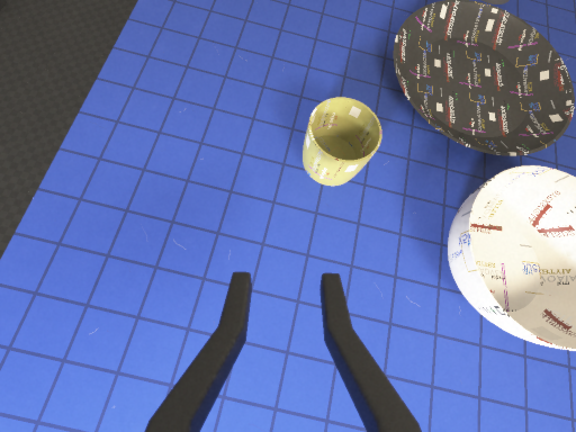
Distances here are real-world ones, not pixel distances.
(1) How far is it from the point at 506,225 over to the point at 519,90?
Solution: 15.5 cm.
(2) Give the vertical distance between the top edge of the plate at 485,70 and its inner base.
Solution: 1.9 cm.
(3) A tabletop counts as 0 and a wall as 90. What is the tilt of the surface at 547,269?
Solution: 49°.
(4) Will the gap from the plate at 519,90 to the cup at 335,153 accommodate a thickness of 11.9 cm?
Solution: No.
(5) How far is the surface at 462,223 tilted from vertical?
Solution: 4°.
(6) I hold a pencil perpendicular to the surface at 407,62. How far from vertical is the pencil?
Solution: 32°.
